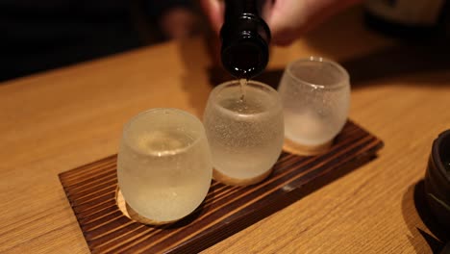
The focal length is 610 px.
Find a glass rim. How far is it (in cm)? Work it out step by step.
Location: (170, 150)
Edge pixels: (122, 135), (204, 130)
Size in the image = sqrt((204 - 122)^2 + (135 - 130)^2) = 82 px
Physical size ≈ 4.8 cm
Depth = focal length * physical size / size in the image = 610 * 4.8 / 82 = 35.7 cm
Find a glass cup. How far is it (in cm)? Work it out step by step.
Location: (163, 165)
Edge pixels: (158, 223), (168, 109)
Size in the image = sqrt((168 - 158)^2 + (223 - 109)^2) = 114 px
Physical size ≈ 6.8 cm
Depth = focal length * physical size / size in the image = 610 * 6.8 / 114 = 36.4 cm
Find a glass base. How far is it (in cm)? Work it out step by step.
Location: (238, 180)
Edge pixels: (212, 178), (271, 171)
Size in the image = sqrt((271 - 212)^2 + (178 - 171)^2) = 59 px
Physical size ≈ 4.0 cm
Depth = focal length * physical size / size in the image = 610 * 4.0 / 59 = 41.4 cm
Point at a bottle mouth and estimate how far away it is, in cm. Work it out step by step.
Location: (245, 56)
Edge pixels: (226, 69), (264, 41)
Size in the image = sqrt((264 - 226)^2 + (69 - 41)^2) = 47 px
Physical size ≈ 3.0 cm
Depth = focal length * physical size / size in the image = 610 * 3.0 / 47 = 38.9 cm
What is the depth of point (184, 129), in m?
0.370
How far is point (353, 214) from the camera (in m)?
0.402
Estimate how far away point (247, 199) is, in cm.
39.7
